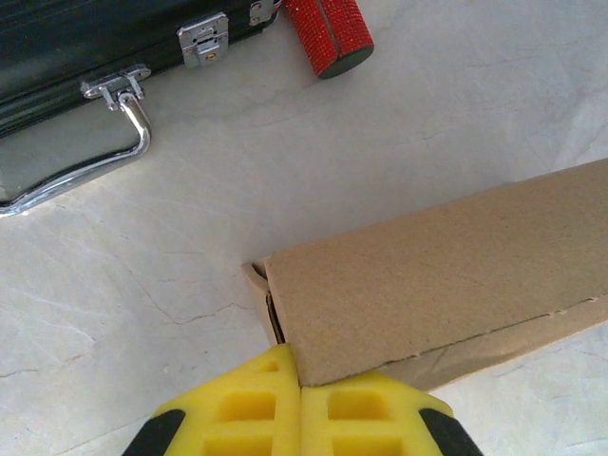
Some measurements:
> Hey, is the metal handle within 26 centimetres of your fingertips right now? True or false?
True.
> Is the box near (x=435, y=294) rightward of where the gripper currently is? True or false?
True.
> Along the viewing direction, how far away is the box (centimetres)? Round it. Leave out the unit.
9
